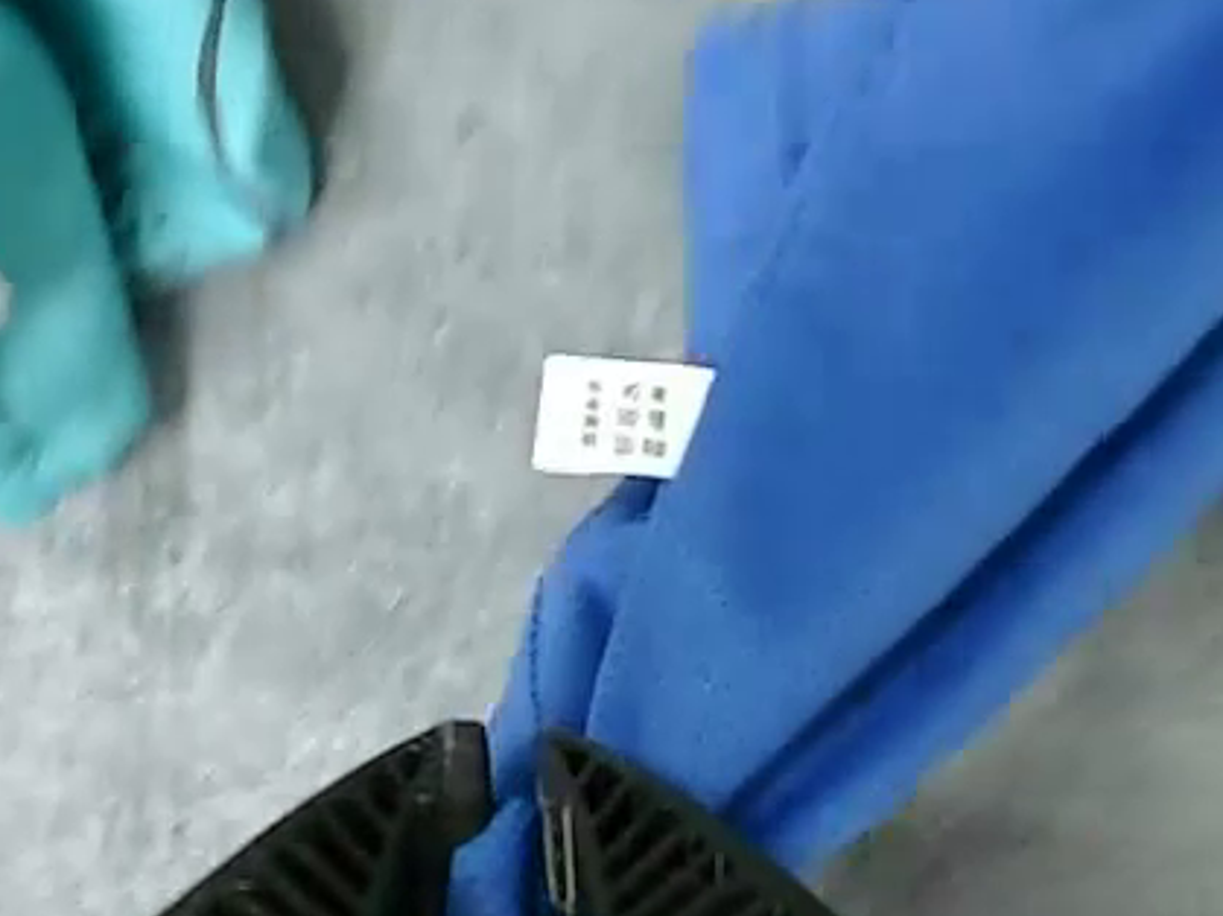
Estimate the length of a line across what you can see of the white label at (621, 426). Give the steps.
True span ≈ 2.0 cm
Edge pixels: (618, 473), (627, 359)
Apparent span = √((627 − 618)² + (473 − 359)²) = 114 px
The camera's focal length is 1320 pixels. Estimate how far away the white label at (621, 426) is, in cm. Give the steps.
Depth = focal length × true span ÷ apparent span = 1320 × 2.0 ÷ 114 = 23.2 cm
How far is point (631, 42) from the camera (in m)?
0.223
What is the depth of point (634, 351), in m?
0.232
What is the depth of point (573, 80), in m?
0.224
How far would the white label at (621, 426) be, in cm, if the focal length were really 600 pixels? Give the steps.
Depth = focal length × true span ÷ apparent span = 600 × 2.0 ÷ 114 = 10.5 cm
